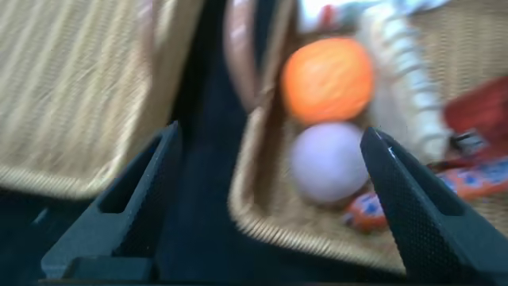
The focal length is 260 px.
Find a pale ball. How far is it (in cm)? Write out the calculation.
Position in the image: (329, 162)
Endpoints: (321, 124), (334, 203)
Span in the image = √((334 − 321)² + (203 − 124)²) = 80 px
Real span ≈ 6.4 cm
Distance from the camera = focal length × real span ÷ span in the image = 260 × 6.4 ÷ 80 = 20.8 cm
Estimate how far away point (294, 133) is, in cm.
25.7
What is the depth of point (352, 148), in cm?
20.1
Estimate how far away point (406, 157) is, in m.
0.103
